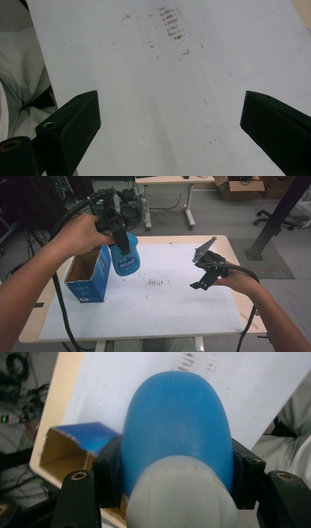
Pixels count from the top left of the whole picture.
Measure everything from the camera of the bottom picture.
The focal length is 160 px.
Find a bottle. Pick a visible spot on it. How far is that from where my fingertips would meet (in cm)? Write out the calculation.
Where the fingertips would meet: at (169, 450), depth ≈ 11.4 cm
Bottle: at (176, 425), depth ≈ 7.7 cm
Forward = object depth - fingertip depth = 7.7 - 11.4 = -3.7 cm
Right of the fingertips ≈ 0.0 cm
Down from the fingertips ≈ -1.4 cm
Straight-line distance = sqrt(forward^2 + right^2 + down^2) = sqrt((-3.7)^2 + 0.0^2 + (-1.4)^2) = 4.0 cm
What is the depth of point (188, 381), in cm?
9.1
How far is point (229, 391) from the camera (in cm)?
36.7
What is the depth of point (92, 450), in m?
0.301
